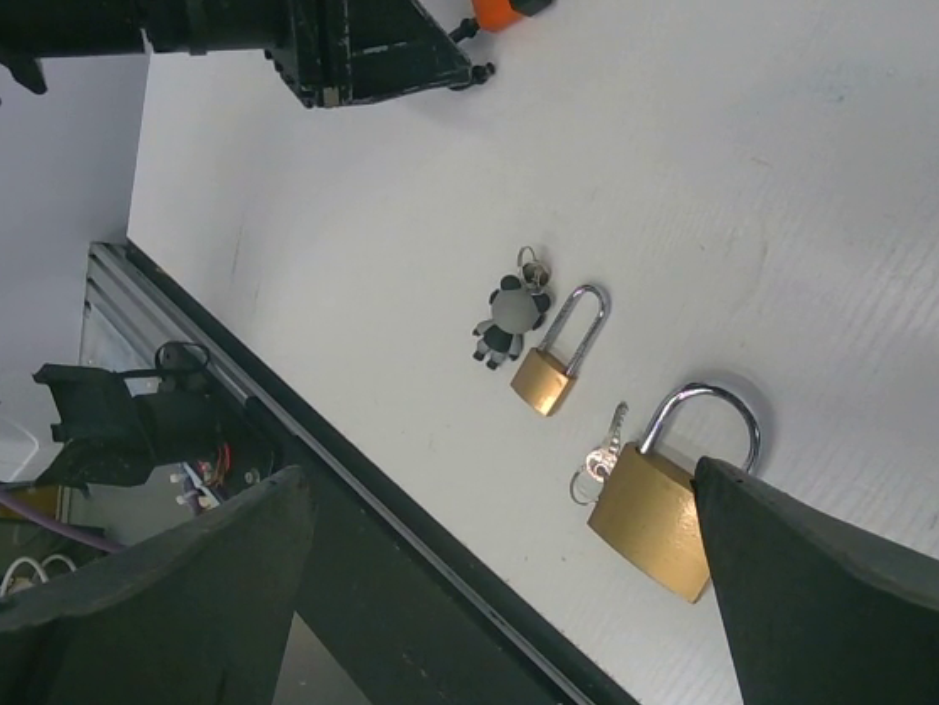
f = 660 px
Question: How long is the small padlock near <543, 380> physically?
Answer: 72 millimeters, roughly.

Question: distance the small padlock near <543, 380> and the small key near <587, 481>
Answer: My estimate is 59 millimeters.

